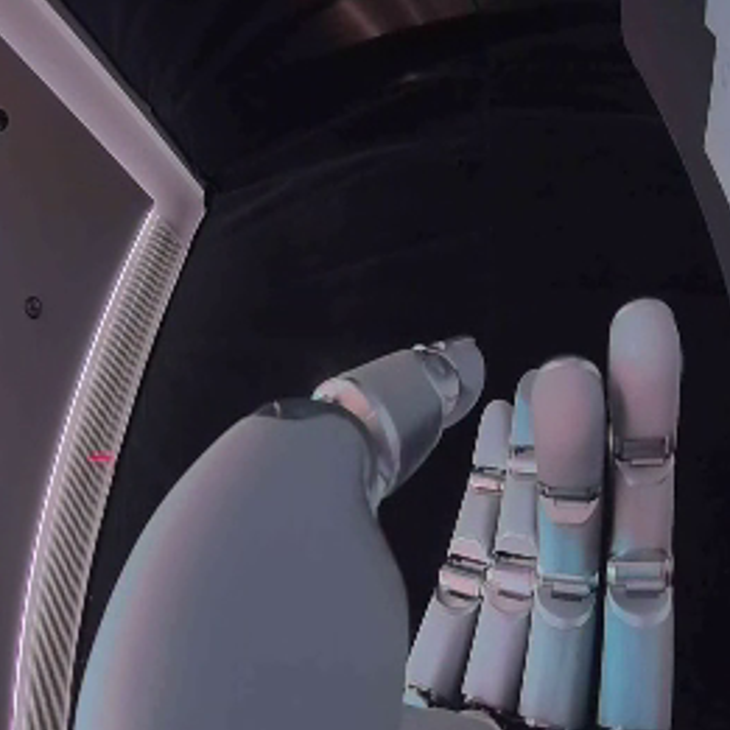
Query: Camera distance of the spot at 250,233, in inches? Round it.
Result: Approximately 59 inches.
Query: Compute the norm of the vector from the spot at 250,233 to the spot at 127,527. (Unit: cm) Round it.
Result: That's roughly 101 centimetres.
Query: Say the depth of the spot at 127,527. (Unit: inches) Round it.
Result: Estimated at 46 inches.
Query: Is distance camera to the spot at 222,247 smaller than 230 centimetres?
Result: Yes.
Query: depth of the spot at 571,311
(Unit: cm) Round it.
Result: The depth is 73 centimetres.
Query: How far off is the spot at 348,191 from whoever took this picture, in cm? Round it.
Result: Maybe 128 centimetres.
